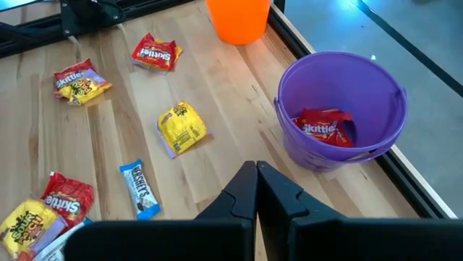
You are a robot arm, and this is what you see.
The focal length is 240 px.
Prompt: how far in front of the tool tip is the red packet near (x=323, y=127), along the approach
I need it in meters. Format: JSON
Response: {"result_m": 0.240}

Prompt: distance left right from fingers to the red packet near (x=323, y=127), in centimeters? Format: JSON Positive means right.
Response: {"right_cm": 12.2}

